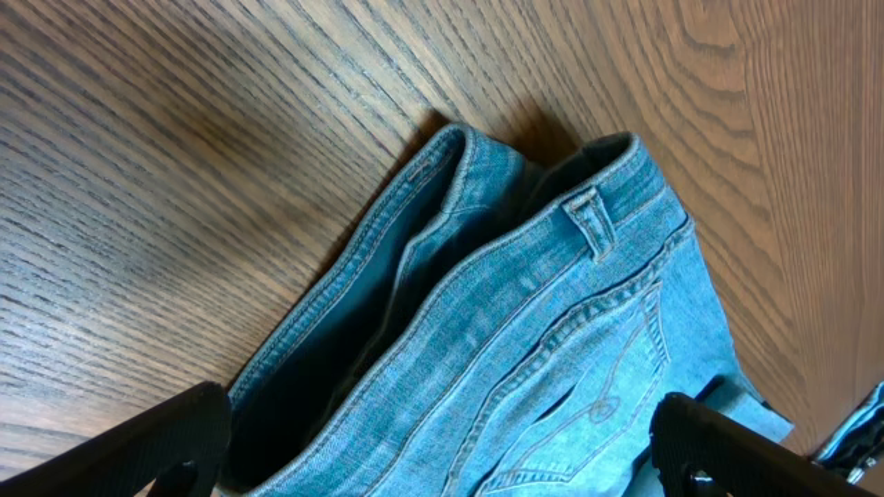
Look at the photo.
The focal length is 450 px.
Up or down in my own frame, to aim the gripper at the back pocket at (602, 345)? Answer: down
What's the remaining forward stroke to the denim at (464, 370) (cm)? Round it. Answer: 7
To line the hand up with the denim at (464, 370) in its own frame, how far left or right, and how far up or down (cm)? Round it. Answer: right 1, then down 5
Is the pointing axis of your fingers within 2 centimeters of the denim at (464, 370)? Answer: no
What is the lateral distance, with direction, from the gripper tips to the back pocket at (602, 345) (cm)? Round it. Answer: right 8
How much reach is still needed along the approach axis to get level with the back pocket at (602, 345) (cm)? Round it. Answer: 11
